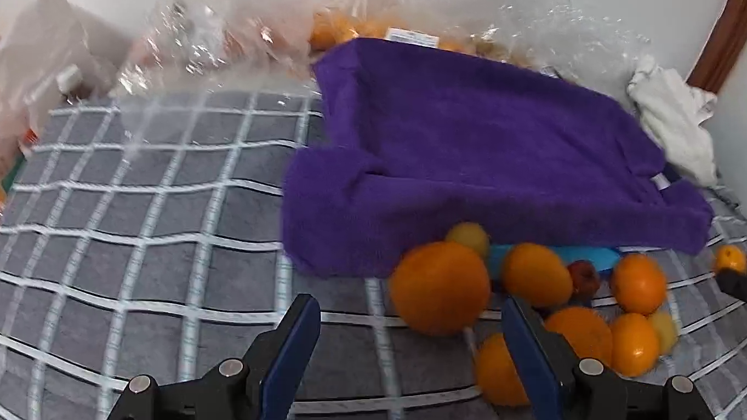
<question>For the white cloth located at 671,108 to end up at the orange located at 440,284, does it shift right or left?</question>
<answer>Left.</answer>
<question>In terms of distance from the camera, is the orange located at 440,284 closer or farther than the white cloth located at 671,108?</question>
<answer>Closer.</answer>
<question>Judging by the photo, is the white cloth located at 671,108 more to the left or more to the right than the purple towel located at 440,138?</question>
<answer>Right.</answer>
